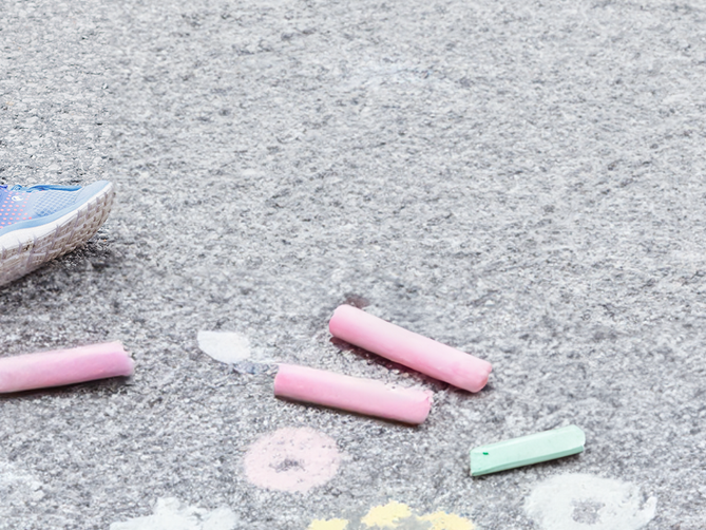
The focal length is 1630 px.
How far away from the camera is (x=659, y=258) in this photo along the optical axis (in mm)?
2568

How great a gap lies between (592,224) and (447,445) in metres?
0.60

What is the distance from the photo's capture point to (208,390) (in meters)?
2.29

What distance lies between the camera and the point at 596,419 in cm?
225

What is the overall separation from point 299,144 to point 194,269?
40 cm

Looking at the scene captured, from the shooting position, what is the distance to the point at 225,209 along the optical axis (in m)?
2.67

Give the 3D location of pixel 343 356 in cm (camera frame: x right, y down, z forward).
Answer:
(-1, 13, 236)

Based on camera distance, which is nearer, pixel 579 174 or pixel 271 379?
pixel 271 379

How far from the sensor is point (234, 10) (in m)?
3.22

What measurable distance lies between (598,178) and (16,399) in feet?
3.51

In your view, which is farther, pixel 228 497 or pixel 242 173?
pixel 242 173

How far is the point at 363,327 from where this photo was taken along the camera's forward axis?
7.68ft

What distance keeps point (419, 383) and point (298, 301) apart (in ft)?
0.86

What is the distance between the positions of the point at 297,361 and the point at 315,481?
26 centimetres

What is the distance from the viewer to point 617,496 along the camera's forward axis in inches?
83.6

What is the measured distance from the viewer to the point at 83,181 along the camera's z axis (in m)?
2.73

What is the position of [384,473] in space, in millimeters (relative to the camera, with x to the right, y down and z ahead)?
(41, 274, 2153)

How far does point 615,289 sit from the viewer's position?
98.4 inches

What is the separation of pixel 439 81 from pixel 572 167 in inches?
13.9

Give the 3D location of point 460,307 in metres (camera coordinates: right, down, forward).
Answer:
(0.16, 0.06, 2.45)
